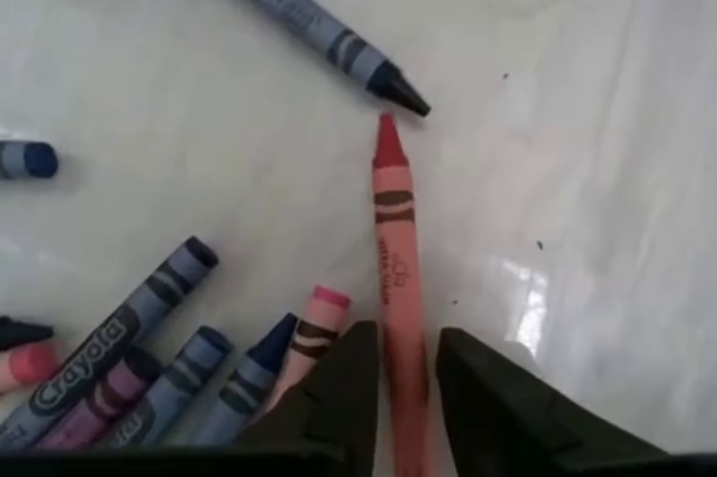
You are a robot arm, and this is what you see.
Q: which side of the image does the dark blue crayon near (x=183, y=271) need to move toward to line up with the gripper?
A: Right
Q: gripper needs to close in on the red crayon near (x=391, y=168) — up or down in the frame?
A: Up
Q: To place the red crayon near (x=391, y=168) at the pink crayon near (x=24, y=366), which direction across the image would it travel, left or right?
A: Left
Q: gripper needs to back off from the dark blue crayon near (x=183, y=271) — up or down in the frame?
A: Down
Q: Picture-wise, does getting the red crayon near (x=391, y=168) to the pink crayon near (x=24, y=366) require moving it down or up?
A: Down
